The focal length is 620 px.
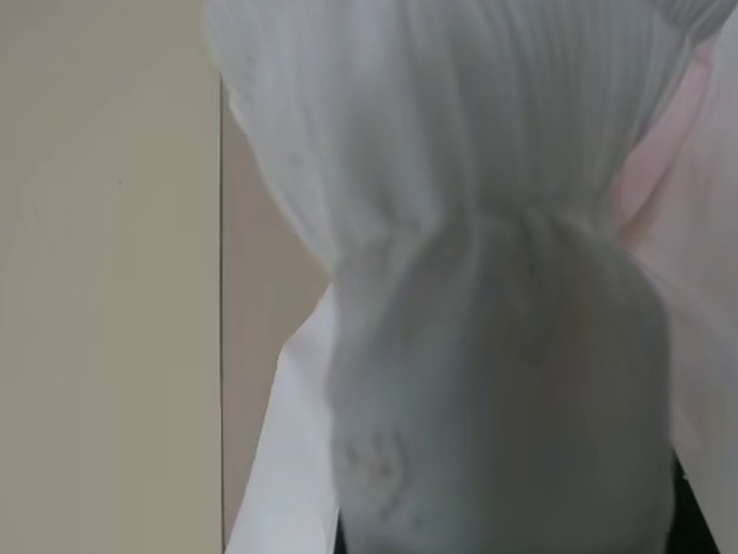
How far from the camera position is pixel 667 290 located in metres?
0.162

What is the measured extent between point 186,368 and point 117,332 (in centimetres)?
4.9

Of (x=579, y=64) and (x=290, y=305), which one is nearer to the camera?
(x=579, y=64)

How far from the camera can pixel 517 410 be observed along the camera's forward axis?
80 mm

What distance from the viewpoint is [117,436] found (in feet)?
0.832

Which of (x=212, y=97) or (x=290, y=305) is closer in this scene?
(x=290, y=305)

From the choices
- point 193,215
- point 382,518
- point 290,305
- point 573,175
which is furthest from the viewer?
point 193,215

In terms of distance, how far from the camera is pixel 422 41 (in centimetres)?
8.8

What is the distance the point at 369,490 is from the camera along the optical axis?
0.072 metres

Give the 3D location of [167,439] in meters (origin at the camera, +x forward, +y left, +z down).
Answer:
(0.238, 0.075, 0.061)

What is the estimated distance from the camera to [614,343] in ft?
0.284

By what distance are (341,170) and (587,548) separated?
0.064m

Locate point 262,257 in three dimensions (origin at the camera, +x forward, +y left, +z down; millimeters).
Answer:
(230, 39, -7)

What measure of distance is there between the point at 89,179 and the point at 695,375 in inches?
11.44

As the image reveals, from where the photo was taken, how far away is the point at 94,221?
30.8cm

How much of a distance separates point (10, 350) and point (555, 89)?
0.307m

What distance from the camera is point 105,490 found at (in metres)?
0.249

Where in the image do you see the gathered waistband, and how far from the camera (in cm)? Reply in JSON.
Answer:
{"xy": [491, 307], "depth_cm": 8.3}
